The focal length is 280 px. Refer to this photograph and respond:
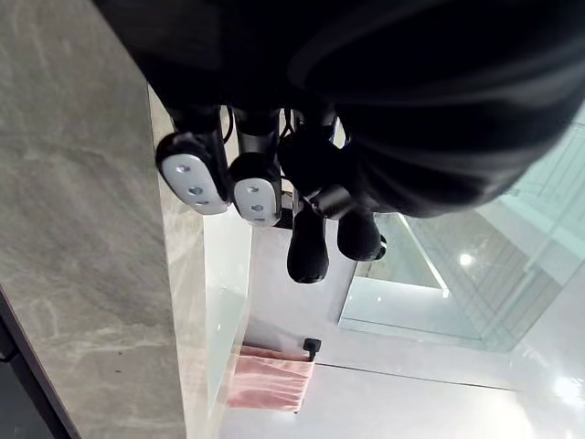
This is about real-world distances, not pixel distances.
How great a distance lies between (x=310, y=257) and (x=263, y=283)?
751 millimetres

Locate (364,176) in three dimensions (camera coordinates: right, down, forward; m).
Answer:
(0.017, -0.015, 0.072)

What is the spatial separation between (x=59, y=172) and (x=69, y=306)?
0.127 metres

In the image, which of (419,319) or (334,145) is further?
(419,319)

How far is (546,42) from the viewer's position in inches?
1.52

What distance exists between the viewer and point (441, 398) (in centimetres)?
113.6

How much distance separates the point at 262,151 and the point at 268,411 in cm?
137.7

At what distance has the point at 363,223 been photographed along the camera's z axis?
4.25 inches

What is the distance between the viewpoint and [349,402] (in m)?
1.163

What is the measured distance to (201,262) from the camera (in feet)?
0.974

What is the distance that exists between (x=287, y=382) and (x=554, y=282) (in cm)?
102.6

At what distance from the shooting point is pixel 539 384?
1085mm

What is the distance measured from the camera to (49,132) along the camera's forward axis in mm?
164

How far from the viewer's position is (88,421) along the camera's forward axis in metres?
0.334

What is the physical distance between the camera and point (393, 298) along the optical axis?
0.937 metres

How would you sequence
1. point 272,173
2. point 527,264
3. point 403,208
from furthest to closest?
point 527,264 → point 272,173 → point 403,208

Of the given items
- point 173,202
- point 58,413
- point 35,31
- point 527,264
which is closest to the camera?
point 35,31

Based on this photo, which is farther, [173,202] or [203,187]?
[173,202]

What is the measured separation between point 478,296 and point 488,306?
0.196 ft

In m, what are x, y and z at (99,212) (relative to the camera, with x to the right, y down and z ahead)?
(-0.141, -0.014, 0.192)

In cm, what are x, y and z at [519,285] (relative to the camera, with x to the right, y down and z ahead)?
(73.5, 18.0, 92.3)

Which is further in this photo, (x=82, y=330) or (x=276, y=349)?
(x=276, y=349)

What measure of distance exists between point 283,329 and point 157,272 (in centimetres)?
80.1
